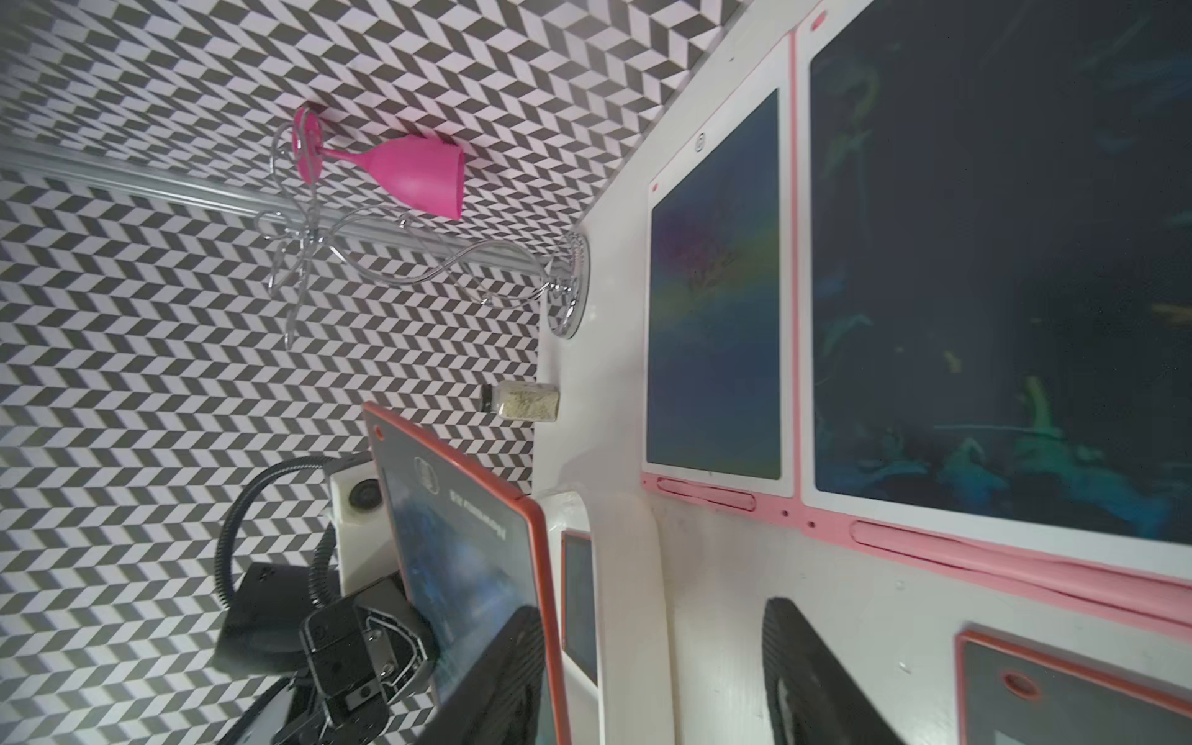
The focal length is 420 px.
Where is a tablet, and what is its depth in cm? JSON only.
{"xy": [717, 443], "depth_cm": 28.9}
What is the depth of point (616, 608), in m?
0.320
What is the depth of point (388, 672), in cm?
8.2
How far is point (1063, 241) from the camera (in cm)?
14.1
